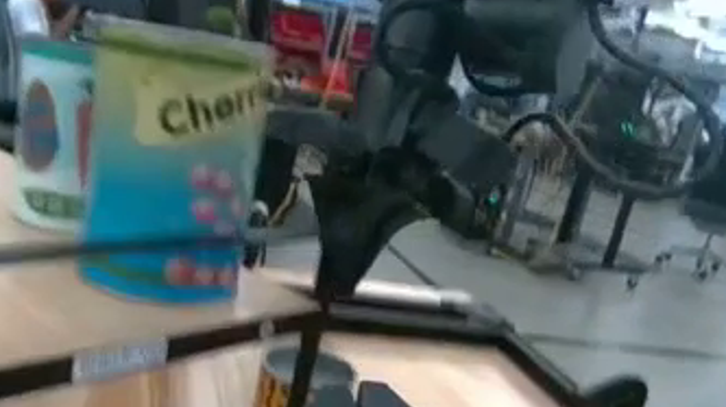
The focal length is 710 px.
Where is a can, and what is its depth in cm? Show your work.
Position in the image: (55, 62)
Opposite edges: (51, 227), (57, 40)
Span in pixels = √((57 - 51)² + (227 - 40)²) = 187 px
Real span ≈ 8.5 cm
Depth = focal length × real span / span in pixels = 710 × 8.5 / 187 = 32.3 cm
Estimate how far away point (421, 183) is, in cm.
45.9
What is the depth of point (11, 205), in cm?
35.3
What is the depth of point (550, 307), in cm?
400.6
